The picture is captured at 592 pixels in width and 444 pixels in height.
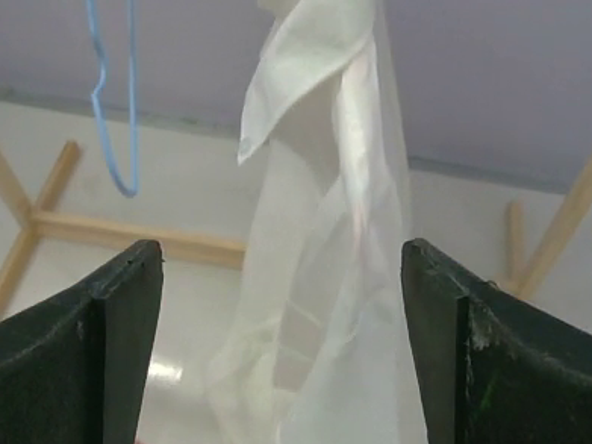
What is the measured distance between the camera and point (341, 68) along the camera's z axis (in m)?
0.29

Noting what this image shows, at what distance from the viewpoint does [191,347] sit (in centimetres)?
67.1

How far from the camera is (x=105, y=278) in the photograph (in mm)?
113

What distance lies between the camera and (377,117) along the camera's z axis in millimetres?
288

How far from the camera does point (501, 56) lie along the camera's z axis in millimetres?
679

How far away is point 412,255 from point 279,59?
0.657ft

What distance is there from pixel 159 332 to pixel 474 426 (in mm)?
621

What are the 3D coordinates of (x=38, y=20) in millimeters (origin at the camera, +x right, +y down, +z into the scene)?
(-355, -277, 793)

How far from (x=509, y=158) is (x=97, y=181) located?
560 millimetres

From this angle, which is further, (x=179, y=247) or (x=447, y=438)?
(x=179, y=247)

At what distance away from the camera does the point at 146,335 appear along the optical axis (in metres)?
0.13

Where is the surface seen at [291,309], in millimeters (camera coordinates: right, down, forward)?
(-3, 63, 435)

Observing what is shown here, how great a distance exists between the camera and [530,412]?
7.3cm

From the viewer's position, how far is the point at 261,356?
655 mm

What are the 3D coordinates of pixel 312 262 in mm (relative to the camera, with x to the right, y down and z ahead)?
(10, 24, 356)

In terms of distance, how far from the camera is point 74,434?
9.0 centimetres

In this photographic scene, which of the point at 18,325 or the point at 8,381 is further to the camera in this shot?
the point at 18,325

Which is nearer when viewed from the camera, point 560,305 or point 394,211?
point 394,211

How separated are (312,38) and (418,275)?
19.3 centimetres

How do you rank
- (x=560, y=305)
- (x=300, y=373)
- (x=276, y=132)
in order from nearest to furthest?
1. (x=276, y=132)
2. (x=300, y=373)
3. (x=560, y=305)

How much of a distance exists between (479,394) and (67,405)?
61mm

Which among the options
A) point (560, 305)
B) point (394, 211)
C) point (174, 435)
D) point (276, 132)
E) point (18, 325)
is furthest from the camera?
point (560, 305)

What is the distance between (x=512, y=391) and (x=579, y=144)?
2.512 ft
